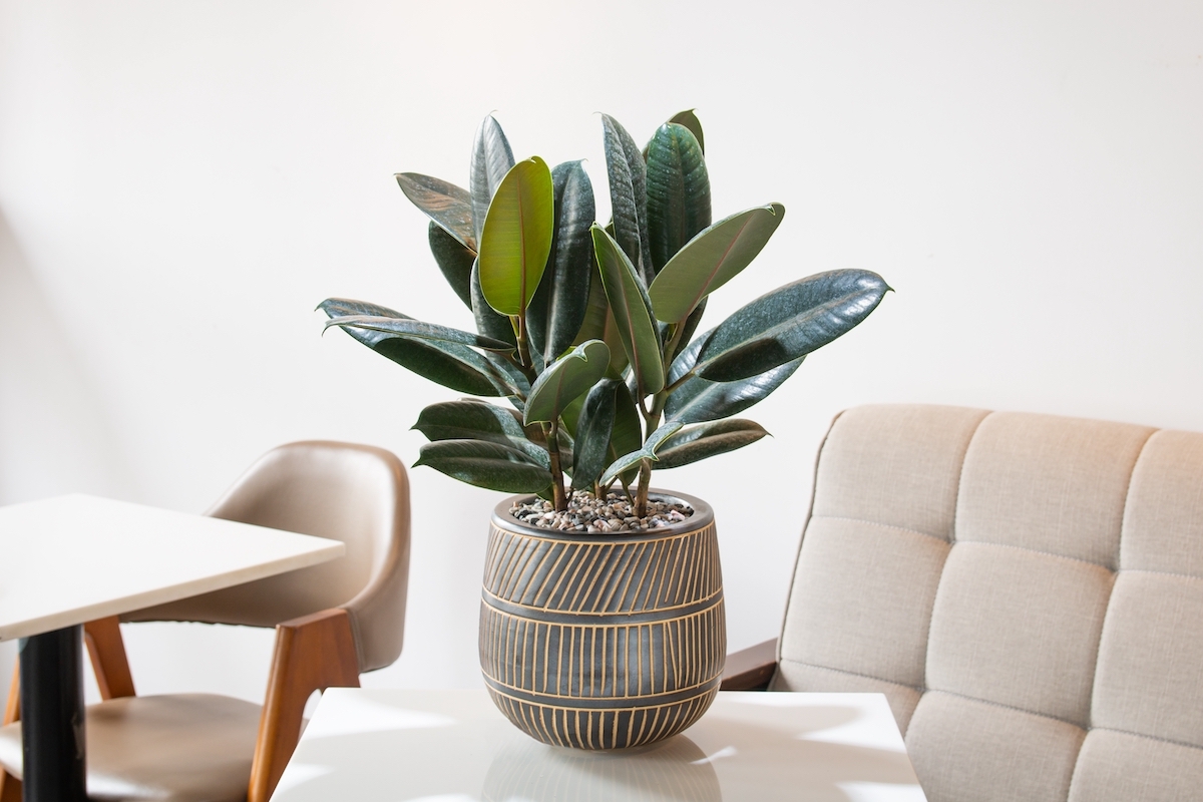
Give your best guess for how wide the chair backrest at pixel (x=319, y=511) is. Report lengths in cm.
The chair backrest at pixel (x=319, y=511) is roughly 53.5cm across.
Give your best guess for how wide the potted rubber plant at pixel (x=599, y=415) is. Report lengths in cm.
The potted rubber plant at pixel (x=599, y=415) is roughly 59.2cm across.
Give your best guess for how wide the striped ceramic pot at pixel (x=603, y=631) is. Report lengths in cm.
The striped ceramic pot at pixel (x=603, y=631) is roughly 22.7cm across.
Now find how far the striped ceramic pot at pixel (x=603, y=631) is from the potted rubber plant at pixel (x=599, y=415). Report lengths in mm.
The striped ceramic pot at pixel (x=603, y=631) lies at a distance from the potted rubber plant at pixel (x=599, y=415) of about 202mm.
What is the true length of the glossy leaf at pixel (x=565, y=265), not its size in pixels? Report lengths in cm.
Measured along its longest side, the glossy leaf at pixel (x=565, y=265) is about 19.1cm.
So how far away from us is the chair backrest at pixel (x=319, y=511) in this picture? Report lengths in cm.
Measured from the camera, the chair backrest at pixel (x=319, y=511) is 246.5cm away.
